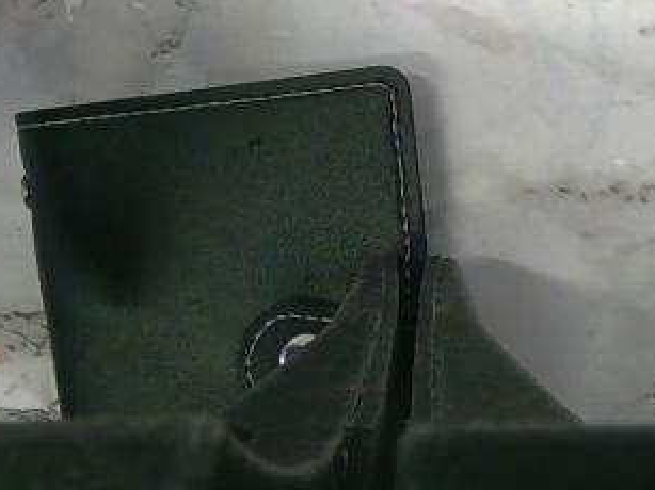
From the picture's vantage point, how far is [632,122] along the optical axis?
0.140m

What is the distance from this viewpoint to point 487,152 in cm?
15.2

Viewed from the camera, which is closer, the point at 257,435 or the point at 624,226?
the point at 257,435

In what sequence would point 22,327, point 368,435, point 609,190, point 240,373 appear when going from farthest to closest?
point 22,327, point 240,373, point 609,190, point 368,435

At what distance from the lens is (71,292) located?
0.176m

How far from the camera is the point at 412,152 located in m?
0.149

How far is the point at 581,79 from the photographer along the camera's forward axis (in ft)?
0.466

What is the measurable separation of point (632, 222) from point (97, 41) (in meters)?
0.117

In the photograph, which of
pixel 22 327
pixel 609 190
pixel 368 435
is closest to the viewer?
pixel 368 435

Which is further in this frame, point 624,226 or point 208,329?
point 208,329

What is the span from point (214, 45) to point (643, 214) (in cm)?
9.0

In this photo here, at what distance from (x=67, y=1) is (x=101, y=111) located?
0.108 ft

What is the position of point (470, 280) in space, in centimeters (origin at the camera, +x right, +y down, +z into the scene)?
(2.7, 0.7, 15.8)

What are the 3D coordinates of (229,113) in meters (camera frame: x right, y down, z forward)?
(-0.018, -0.025, 0.158)

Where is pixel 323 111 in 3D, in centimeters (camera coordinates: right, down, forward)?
(-0.1, -2.4, 15.2)

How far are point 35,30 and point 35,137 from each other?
1.17 inches

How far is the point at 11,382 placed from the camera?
0.210m

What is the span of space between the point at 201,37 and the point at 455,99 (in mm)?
55

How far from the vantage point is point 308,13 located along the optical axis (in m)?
0.161

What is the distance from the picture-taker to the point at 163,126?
0.163 meters

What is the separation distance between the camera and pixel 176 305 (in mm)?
167

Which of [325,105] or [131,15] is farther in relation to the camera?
[131,15]
